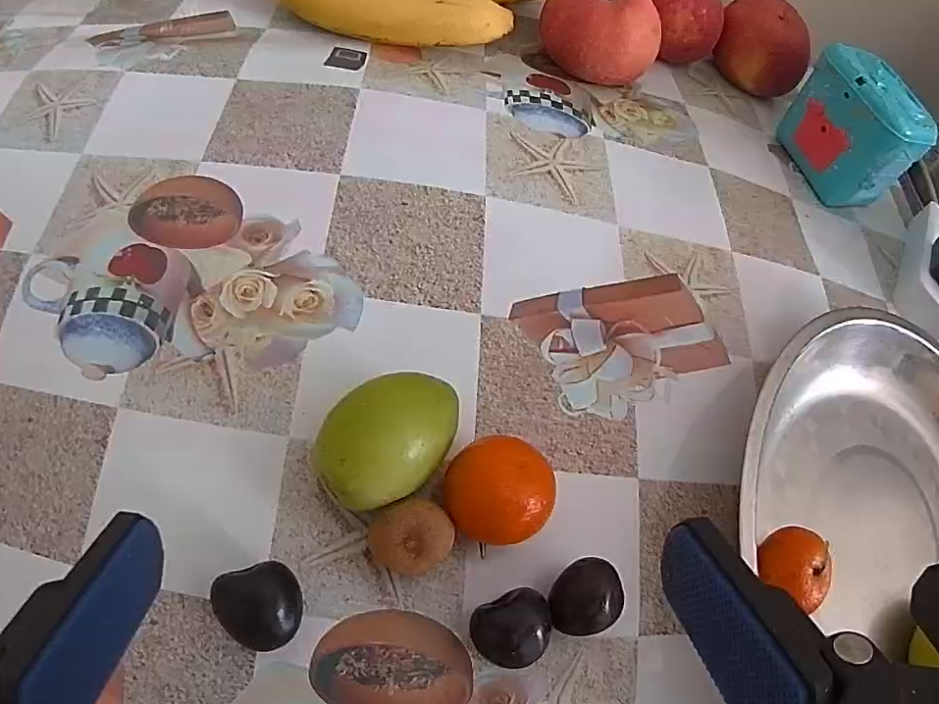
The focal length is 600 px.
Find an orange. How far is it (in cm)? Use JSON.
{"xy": [496, 479], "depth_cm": 18.2}
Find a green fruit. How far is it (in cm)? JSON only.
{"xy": [383, 439], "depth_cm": 17.9}
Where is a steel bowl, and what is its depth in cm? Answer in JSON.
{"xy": [873, 444], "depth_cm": 23.7}
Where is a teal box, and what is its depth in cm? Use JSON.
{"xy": [851, 129], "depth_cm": 27.2}
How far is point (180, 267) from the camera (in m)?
0.236
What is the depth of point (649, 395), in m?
0.234
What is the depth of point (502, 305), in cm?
24.4
